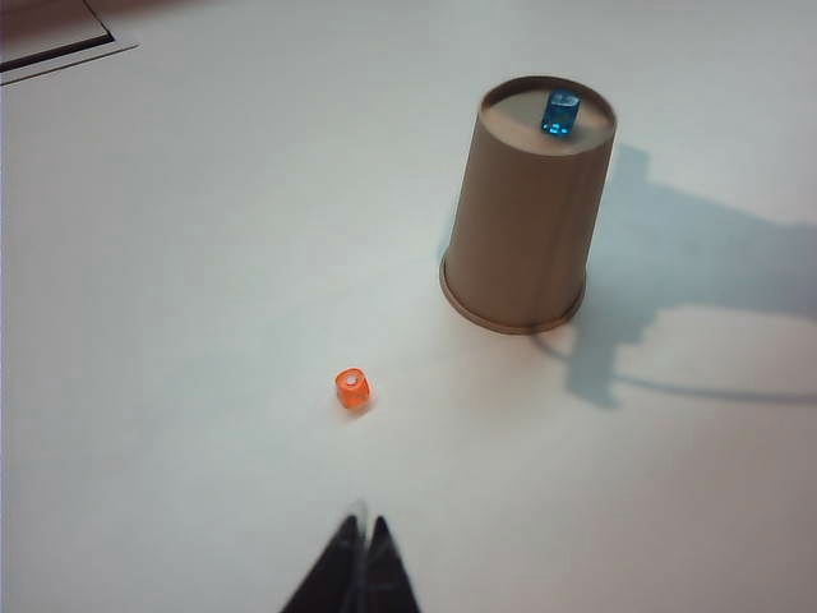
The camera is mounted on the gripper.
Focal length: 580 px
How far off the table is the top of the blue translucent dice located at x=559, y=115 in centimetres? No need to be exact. It reaches 10 centimeters.
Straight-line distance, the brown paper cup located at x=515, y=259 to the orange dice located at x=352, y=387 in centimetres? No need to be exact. Roughly 9 centimeters.
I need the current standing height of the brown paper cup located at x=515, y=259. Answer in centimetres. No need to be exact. Its top is 9 centimeters up.
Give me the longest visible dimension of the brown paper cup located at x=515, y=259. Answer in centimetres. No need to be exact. Best guess, 11 centimeters.
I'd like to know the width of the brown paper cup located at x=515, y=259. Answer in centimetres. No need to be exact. That'd be about 6 centimeters.
